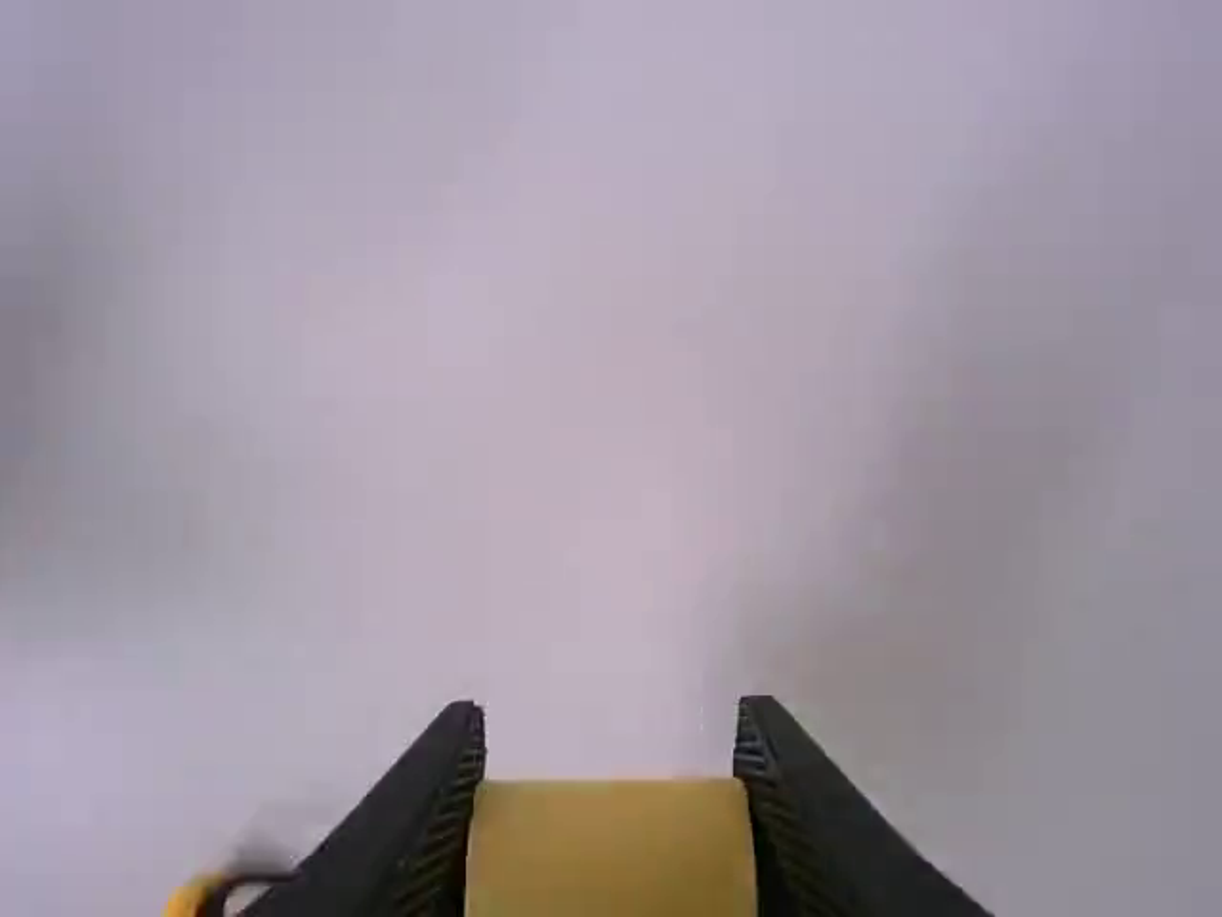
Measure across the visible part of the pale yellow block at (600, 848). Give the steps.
Real size ≈ 3.0 cm
Edges: (470, 848), (751, 848)
Apparent size = 751 − 470 = 281 px
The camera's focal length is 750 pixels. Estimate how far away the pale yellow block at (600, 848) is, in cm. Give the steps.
Depth = focal length × real size ÷ apparent size = 750 × 3.0 ÷ 281 = 8.0 cm
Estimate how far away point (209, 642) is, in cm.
23.0
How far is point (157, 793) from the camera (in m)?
0.23
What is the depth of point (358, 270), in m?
0.22
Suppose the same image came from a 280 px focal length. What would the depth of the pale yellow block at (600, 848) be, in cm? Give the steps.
Depth = focal length × real size ÷ apparent size = 280 × 3.0 ÷ 281 = 3.0 cm
